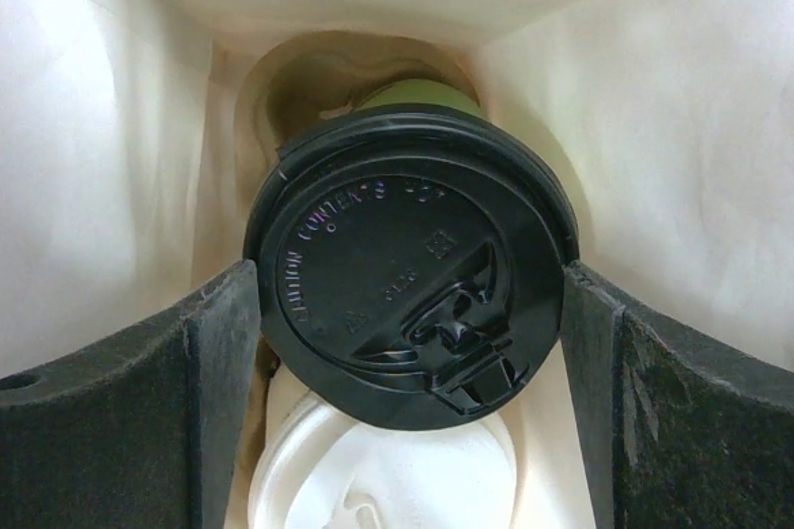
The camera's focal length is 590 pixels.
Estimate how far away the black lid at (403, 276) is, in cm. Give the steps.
True size: about 8.4 cm
Edge pixels: (368, 422), (445, 108)
Size in the image = sqrt((445 - 368)^2 + (422 - 108)^2) = 323 px
Depth = focal length * true size / size in the image = 590 * 8.4 / 323 = 15.3 cm
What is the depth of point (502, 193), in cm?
13.9
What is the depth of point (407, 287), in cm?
14.8
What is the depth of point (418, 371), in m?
0.153
